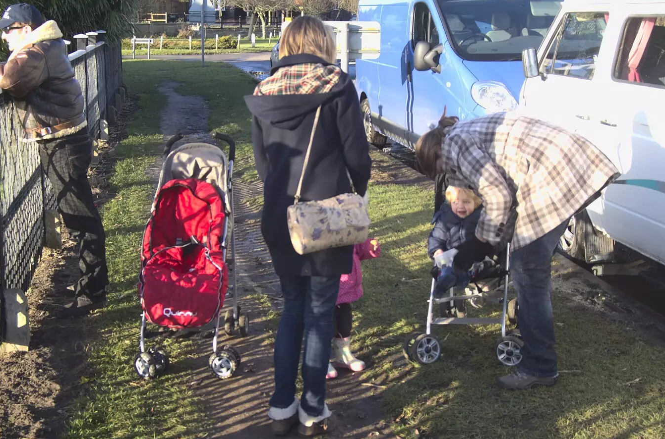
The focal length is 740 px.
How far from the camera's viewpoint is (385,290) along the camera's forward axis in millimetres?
6049

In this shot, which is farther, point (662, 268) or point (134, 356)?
point (662, 268)

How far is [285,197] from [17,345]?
2371mm

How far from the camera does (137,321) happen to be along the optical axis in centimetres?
533

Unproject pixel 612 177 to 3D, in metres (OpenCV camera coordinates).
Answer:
(1.52, -0.23, 4.07)

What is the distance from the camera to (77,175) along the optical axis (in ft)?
17.9

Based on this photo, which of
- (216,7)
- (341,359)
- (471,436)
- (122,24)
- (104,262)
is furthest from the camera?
(216,7)

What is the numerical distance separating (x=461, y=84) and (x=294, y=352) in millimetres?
5515

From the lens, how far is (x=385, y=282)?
6237mm

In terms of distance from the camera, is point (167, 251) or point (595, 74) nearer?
point (167, 251)

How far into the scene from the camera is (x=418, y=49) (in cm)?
908

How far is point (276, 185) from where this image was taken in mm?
3672

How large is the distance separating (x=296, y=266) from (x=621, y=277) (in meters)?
4.23

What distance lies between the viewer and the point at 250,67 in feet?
104

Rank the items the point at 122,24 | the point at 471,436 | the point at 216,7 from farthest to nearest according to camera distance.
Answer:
1. the point at 216,7
2. the point at 122,24
3. the point at 471,436

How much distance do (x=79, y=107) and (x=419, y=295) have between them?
300 centimetres

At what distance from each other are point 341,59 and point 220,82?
15.1 metres

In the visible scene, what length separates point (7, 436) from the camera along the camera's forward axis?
153 inches

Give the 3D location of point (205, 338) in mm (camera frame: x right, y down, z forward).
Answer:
(-882, 825, 5132)

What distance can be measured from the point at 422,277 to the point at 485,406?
2193 millimetres

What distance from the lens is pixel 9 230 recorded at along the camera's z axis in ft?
17.6

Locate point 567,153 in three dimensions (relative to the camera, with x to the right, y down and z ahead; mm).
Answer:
(1275, -359, 4059)

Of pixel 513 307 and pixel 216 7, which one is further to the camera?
pixel 216 7
